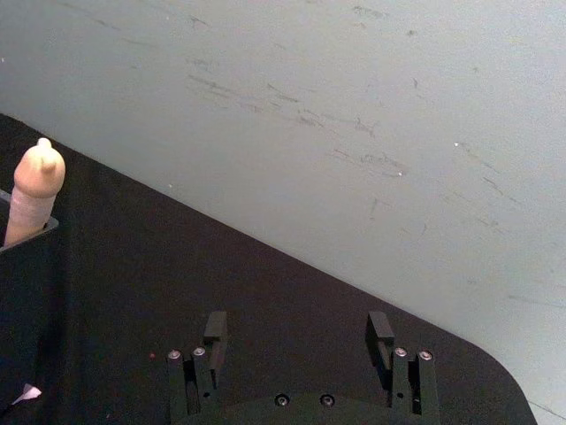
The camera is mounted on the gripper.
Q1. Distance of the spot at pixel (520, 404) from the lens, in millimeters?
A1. 359 mm.

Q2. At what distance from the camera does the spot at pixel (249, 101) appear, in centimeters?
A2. 40.1 cm.

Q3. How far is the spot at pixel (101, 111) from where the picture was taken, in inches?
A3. 18.2 in.

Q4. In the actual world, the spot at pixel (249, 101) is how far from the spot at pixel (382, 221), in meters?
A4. 0.208 m.

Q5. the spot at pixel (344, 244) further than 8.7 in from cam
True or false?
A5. True.

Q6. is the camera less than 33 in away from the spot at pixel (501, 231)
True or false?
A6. True.

